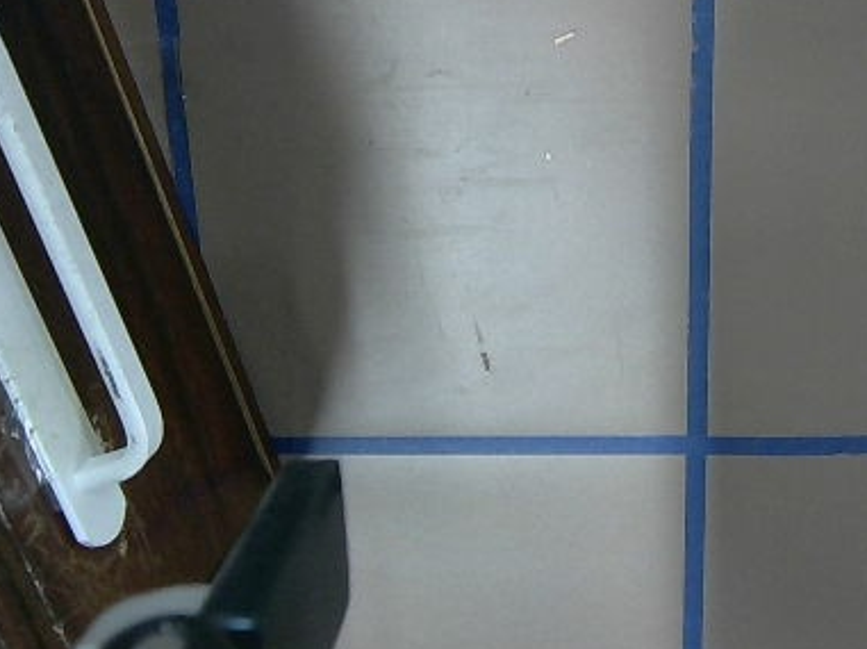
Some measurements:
Question: how far till the fingertips are even with the handle at (x=58, y=226)
Options: 166 mm | 265 mm
Answer: 166 mm

Question: How far do the fingertips need to slide left or right to match up with the handle at (x=58, y=226)?
Options: right: 177 mm | left: 177 mm
Answer: left: 177 mm

